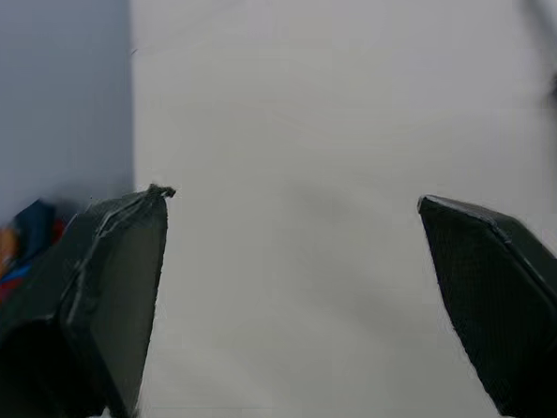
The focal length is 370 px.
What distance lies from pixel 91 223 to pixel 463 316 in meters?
0.079

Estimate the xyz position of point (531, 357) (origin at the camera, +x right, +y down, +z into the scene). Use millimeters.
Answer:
(43, 25, 61)

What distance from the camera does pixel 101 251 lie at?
0.060 metres

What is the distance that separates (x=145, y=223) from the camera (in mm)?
80

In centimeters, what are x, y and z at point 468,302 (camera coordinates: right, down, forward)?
(4.1, 2.0, 7.9)

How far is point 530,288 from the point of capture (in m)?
0.061

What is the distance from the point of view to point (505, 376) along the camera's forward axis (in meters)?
0.067

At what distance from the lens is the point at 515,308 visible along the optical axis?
64mm

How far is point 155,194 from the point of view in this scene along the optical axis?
0.290ft

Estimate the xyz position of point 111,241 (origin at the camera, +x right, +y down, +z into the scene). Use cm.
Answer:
(-2.9, 0.6, 6.3)

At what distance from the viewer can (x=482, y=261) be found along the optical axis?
7.3 cm

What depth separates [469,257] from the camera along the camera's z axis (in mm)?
77

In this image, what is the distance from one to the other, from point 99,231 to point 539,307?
7.5 cm

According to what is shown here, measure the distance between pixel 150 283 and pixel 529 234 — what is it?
77 mm

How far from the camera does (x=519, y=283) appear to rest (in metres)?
0.063
